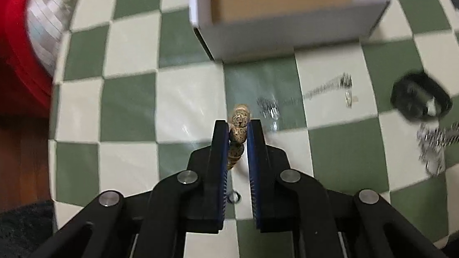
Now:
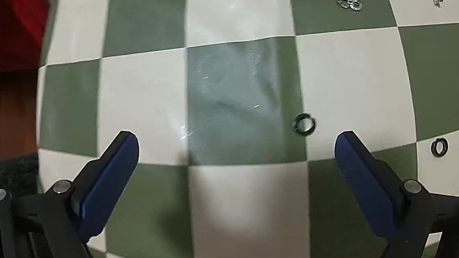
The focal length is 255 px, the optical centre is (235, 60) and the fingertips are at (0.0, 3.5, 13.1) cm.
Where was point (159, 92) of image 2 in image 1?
[140, 174]
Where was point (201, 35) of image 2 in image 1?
[166, 133]
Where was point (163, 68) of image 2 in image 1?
[142, 157]
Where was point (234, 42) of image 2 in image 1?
[188, 141]
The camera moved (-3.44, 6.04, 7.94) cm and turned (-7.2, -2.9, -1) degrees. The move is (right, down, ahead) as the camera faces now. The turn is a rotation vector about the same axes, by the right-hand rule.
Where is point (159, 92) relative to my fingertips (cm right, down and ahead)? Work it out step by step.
Same point in image 1: (140, 174)
Lens distortion: too large to triangulate
Estimated depth ≈ 17.0 cm
Right of the camera ≈ -5.3 cm
Down from the camera ≈ 2.2 cm
Offset = (right, down, depth) − fingertips = (-5.3, 2.2, 17.0) − (0.0, 3.5, 13.1) = (-5.3, -1.3, 3.9) cm
Between the fingers? no
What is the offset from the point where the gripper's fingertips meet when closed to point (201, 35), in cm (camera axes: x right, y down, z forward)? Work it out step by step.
Same point in image 1: (166, 133)
Lens distortion: too large to triangulate
Estimated depth ≈ 17.6 cm
Right of the camera = (x − centre x) × depth ÷ focal length = (201 − 235) × 17.6 ÷ 255 = -2.3 cm
Down from the camera = (y − centre y) × depth ÷ focal length = (35 − 60) × 17.6 ÷ 255 = -1.7 cm
Offset = (right, down, depth) − fingertips = (-2.3, -1.7, 17.6) − (0.0, 3.5, 13.1) = (-2.3, -5.2, 4.5) cm
Between the fingers? no
